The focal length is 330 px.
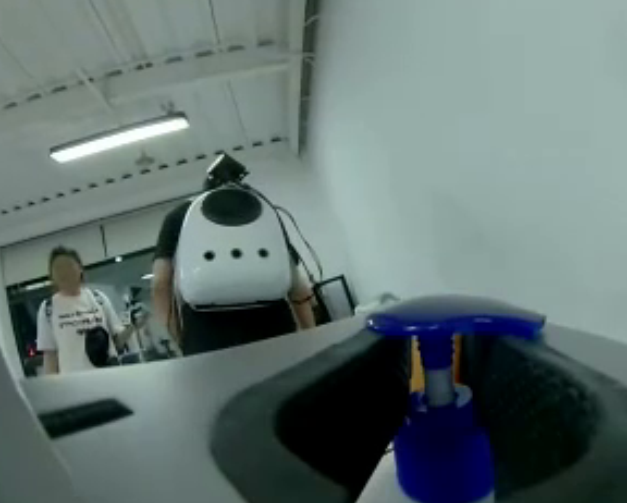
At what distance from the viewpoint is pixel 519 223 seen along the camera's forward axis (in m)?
0.599

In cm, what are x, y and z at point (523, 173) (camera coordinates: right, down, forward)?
(40.3, -13.8, 53.9)

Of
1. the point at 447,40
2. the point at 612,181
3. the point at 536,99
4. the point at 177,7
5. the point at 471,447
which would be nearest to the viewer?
the point at 471,447

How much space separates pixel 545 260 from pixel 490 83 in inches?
15.56

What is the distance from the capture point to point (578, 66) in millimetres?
340

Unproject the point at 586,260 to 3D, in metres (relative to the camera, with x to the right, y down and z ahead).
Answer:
(0.463, 0.047, 0.454)

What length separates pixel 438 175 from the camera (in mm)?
841

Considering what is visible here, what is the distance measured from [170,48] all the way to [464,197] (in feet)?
6.863

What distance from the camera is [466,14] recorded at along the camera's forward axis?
1.763 feet

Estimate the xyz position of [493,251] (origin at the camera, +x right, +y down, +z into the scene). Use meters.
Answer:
(0.414, 0.018, 0.712)

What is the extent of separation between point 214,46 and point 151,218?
1.977 metres

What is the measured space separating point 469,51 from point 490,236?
445mm

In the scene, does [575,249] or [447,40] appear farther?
[447,40]

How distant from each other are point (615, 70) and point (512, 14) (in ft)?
0.821

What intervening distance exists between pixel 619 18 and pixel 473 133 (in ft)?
1.372

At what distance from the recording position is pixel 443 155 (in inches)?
31.27

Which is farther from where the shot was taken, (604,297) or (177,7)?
(177,7)

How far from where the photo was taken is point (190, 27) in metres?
1.780

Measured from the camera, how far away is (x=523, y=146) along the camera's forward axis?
516 millimetres

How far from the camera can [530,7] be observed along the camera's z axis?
379 mm

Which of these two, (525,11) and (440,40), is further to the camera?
(440,40)

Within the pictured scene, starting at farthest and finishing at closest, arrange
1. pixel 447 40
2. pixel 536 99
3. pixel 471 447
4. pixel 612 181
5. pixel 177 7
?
pixel 177 7, pixel 447 40, pixel 536 99, pixel 612 181, pixel 471 447

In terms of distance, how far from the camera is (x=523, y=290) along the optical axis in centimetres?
64.8
